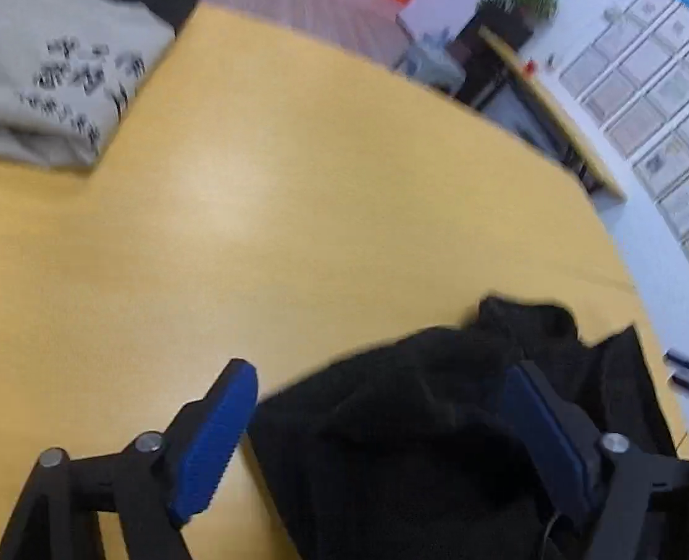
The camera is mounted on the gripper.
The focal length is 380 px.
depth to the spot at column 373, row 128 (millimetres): 474
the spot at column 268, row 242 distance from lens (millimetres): 305
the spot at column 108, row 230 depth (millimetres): 234
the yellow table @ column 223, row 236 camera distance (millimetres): 285
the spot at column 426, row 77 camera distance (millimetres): 2163
